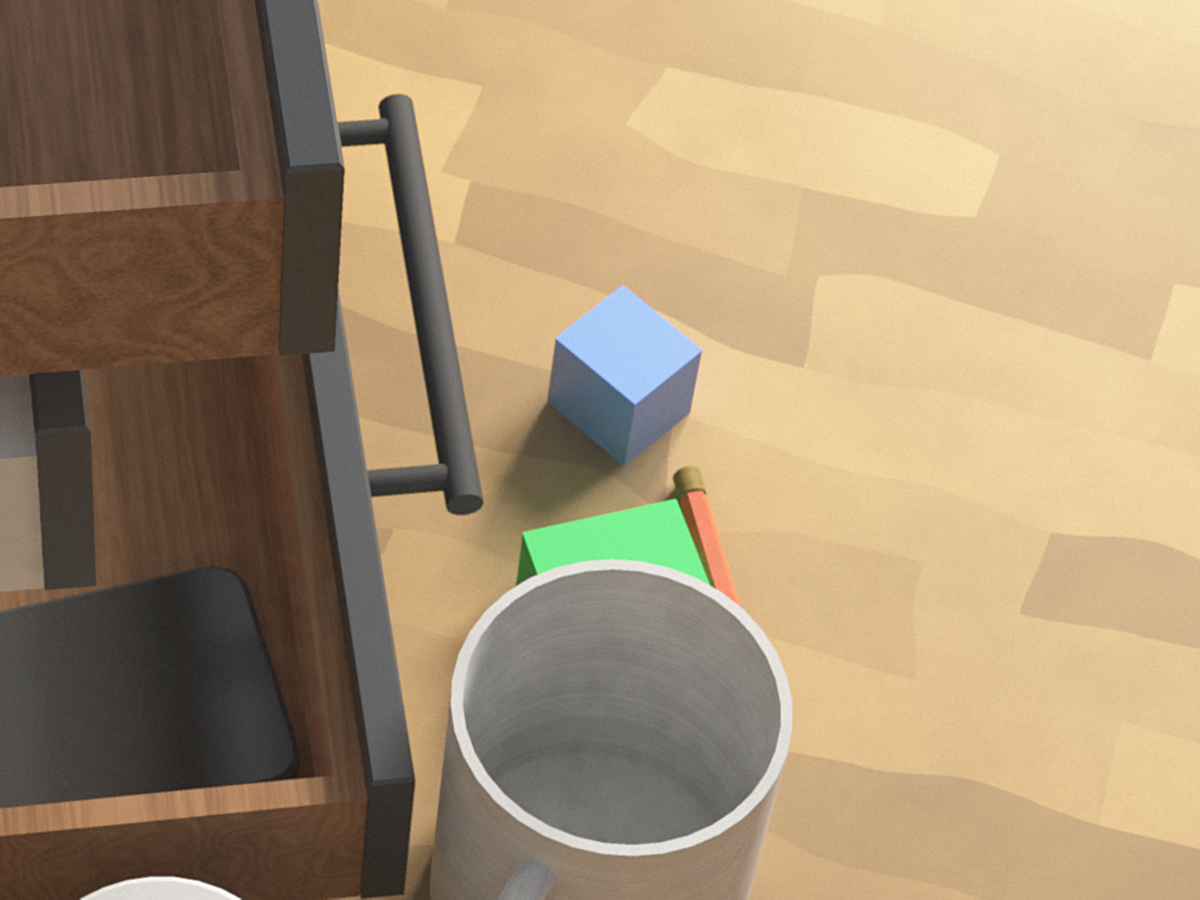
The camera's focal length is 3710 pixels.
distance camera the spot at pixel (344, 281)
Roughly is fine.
46 inches
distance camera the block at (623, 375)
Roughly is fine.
44 inches
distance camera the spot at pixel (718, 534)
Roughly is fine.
44 inches
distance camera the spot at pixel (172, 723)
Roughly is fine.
41 inches
